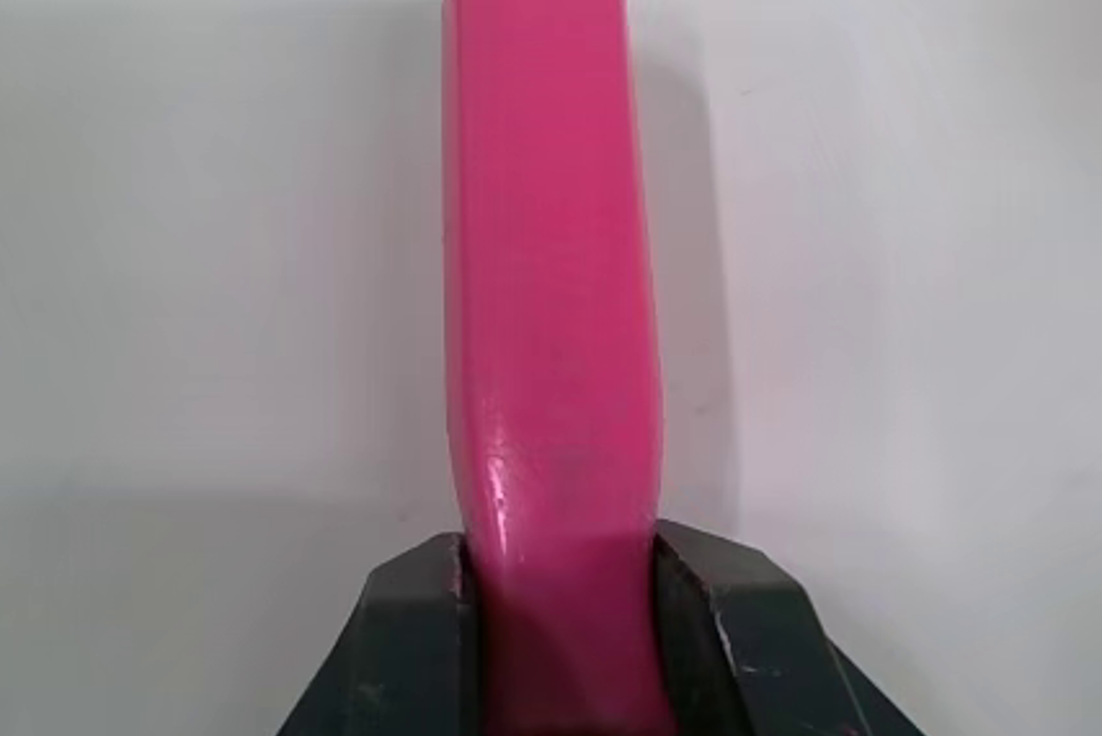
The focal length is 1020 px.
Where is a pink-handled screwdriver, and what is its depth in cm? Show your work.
Location: (543, 249)
Edge pixels: (466, 522), (654, 514)
Size in the image = √((654 − 466)² + (522 − 514)²) = 188 px
True size ≈ 1.7 cm
Distance = focal length × true size / size in the image = 1020 × 1.7 / 188 = 9.2 cm
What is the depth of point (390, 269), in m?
0.11
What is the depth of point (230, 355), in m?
0.11
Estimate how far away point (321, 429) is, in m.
0.10
